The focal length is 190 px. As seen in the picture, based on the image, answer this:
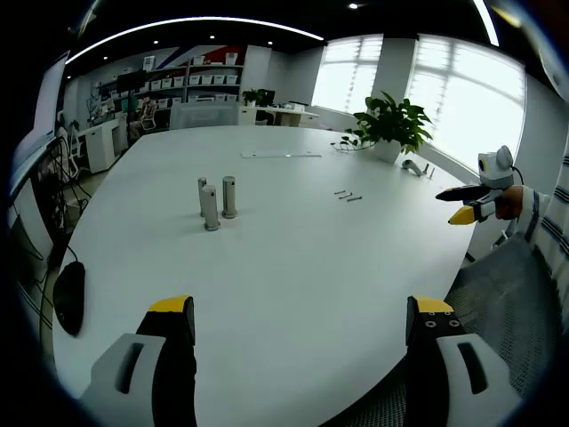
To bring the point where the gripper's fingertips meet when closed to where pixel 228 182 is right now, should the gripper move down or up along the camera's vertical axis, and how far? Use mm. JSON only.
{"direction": "up", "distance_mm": 108}

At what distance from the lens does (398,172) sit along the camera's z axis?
0.76 metres

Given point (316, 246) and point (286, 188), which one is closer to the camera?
point (316, 246)

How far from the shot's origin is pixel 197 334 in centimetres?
13.6

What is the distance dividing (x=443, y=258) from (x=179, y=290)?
0.45 metres

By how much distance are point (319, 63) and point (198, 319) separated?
15.853ft

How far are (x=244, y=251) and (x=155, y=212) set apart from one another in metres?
0.19

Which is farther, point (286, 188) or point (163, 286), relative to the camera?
point (286, 188)

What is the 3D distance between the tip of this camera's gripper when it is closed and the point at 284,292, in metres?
0.09

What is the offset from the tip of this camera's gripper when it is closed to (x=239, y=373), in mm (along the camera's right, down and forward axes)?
(-54, 78, 0)

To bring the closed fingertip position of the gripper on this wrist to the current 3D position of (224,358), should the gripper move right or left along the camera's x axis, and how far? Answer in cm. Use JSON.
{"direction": "left", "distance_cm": 6.9}

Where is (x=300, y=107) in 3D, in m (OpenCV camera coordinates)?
(0.077, -2.264, 3.395)

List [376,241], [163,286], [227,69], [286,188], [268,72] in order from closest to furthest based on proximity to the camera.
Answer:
[163,286] < [376,241] < [286,188] < [227,69] < [268,72]

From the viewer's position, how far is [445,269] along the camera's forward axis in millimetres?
270

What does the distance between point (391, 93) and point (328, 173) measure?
267.8 centimetres

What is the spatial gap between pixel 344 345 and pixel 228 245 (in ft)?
0.62

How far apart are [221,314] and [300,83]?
16.972 feet

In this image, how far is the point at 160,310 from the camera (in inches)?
2.87

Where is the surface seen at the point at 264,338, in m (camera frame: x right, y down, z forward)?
(-0.031, 0.116, 0.151)

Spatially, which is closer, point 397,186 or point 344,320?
point 344,320

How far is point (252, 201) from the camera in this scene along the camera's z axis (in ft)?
1.12

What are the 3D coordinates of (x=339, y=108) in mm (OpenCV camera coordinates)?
(830, -2158, 3203)

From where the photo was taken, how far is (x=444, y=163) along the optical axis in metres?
1.74

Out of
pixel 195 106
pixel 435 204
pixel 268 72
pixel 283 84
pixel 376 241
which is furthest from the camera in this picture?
pixel 283 84

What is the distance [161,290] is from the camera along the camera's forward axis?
0.16 metres

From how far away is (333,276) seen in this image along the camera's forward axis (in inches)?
9.08

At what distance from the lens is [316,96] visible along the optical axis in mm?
3604
